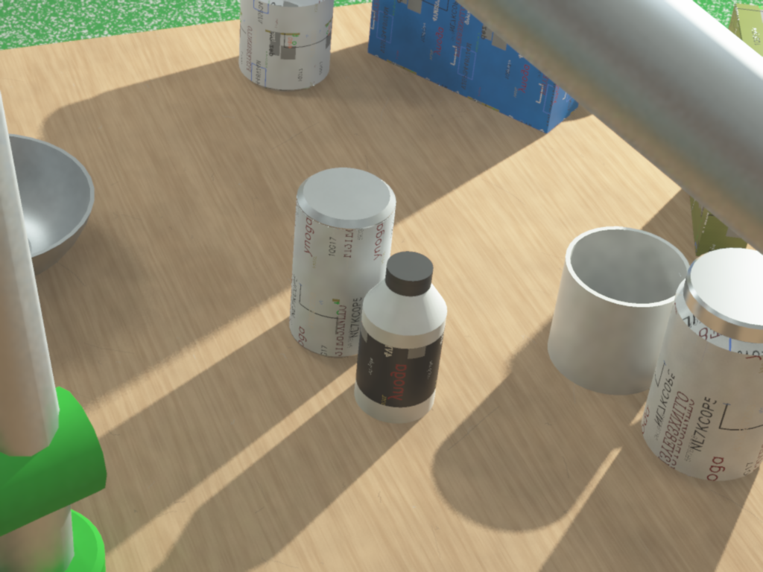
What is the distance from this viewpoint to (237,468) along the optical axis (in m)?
0.972

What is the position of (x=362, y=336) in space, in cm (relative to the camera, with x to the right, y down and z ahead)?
(-1.2, 3.3, 99.0)

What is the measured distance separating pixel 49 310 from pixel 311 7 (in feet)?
1.177

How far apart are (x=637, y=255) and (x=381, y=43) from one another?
1.276 ft

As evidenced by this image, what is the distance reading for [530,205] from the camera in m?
1.216

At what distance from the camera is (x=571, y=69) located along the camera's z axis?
484 millimetres

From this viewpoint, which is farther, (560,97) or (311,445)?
(560,97)

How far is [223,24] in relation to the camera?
1.393 m

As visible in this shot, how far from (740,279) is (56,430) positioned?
428 mm

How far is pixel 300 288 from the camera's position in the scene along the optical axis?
40.59 inches

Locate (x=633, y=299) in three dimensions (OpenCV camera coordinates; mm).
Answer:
(183, 9, 1101)

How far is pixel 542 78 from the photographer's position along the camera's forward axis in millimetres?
1270

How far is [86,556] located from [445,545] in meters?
0.220

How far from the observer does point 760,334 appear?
0.913 metres

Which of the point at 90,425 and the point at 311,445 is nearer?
the point at 90,425

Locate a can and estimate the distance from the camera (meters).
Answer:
(337, 256), 0.996 meters

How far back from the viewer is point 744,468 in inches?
38.94

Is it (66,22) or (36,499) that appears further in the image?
(66,22)
